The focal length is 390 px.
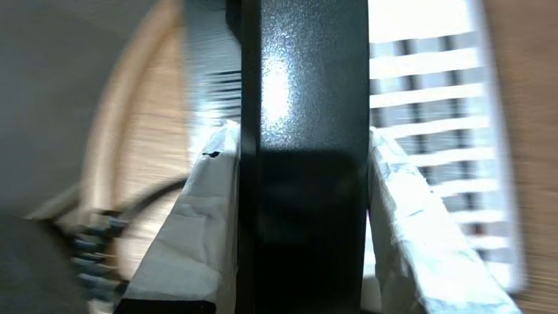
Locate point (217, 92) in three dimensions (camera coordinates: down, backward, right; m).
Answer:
(-0.031, -0.190, -0.030)

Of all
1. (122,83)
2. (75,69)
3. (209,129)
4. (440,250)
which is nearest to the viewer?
(440,250)

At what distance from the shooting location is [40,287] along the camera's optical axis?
0.522m

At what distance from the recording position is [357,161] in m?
0.115

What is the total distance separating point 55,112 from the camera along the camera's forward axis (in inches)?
18.44

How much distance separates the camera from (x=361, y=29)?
0.116 m

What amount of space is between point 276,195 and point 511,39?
0.245m

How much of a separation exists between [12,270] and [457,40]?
21.88 inches

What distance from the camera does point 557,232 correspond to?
0.812 feet

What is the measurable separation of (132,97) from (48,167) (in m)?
0.441

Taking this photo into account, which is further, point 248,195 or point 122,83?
point 122,83

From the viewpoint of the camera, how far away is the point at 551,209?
0.250 metres

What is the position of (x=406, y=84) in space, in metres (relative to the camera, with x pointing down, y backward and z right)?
(-0.038, -0.207, 0.067)

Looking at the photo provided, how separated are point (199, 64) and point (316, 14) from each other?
91 millimetres

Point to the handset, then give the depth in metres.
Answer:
(306, 73), 0.114 metres

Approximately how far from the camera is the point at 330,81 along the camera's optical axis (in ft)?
0.378

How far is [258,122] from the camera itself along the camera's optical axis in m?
0.112

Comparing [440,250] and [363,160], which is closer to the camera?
[440,250]
